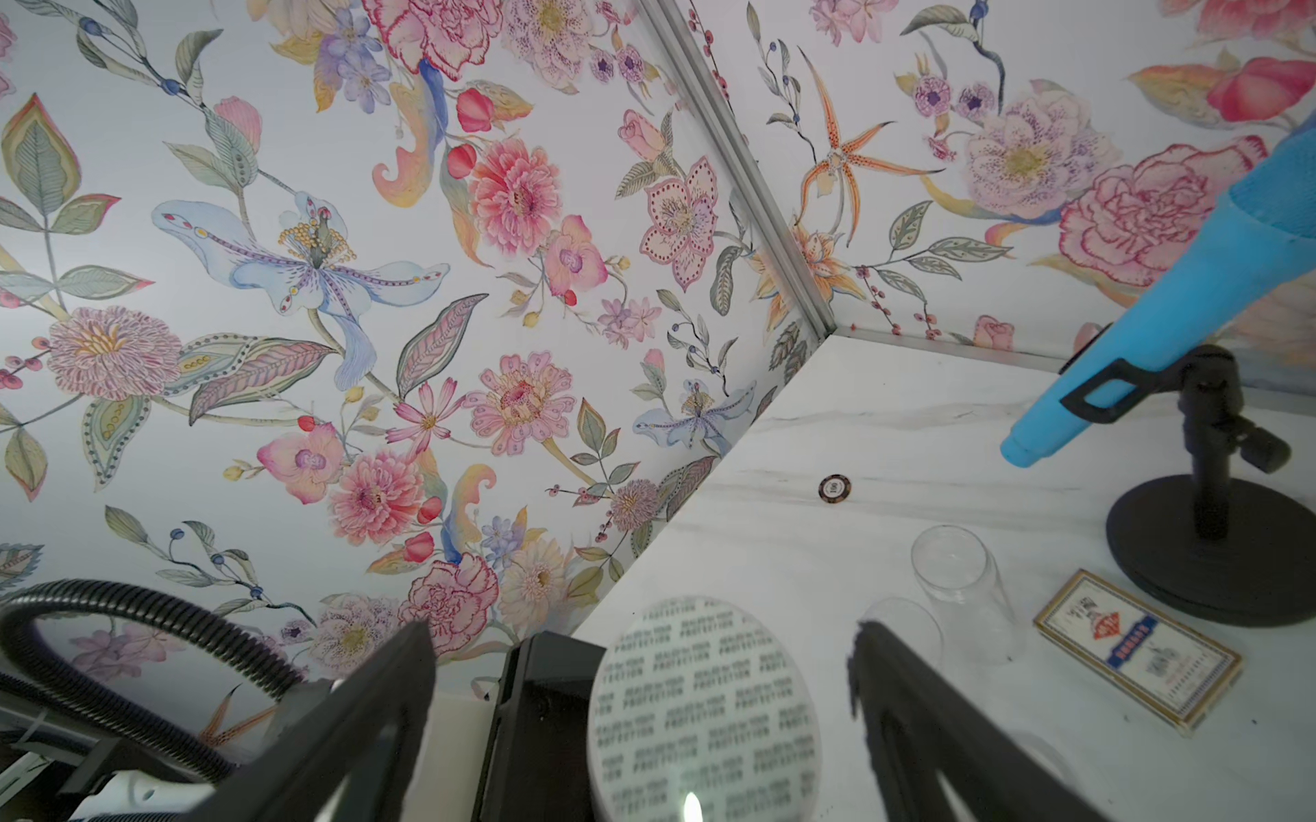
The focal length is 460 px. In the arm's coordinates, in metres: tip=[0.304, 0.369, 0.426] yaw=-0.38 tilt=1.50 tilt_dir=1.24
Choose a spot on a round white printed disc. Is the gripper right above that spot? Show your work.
Round white printed disc: pixel (705, 711)
Going straight down, the gripper lands at: (713, 715)
Gap right in the image ≈ -0.002 m
Gap up in the image ≈ 0.001 m
Image right, in the arm's axes = (cos(yaw), sin(yaw)) = (cos(-0.38), sin(-0.38)) = (0.929, -0.371)
Image up, in the arm's axes = (-sin(yaw), cos(yaw)) = (0.371, 0.929)
Move = gap right · image right + gap up · image up = -0.002 · (0.929, -0.371) + 0.001 · (0.371, 0.929) = (-0.001, 0.002) m
Goal = tip + move = (0.304, 0.369) + (-0.001, 0.002) = (0.303, 0.371) m
Distance to move = √((-0.001)² + 0.002²) = 0.002 m
Lined up (within 0.02 m)? 0.002 < 0.02, so yes
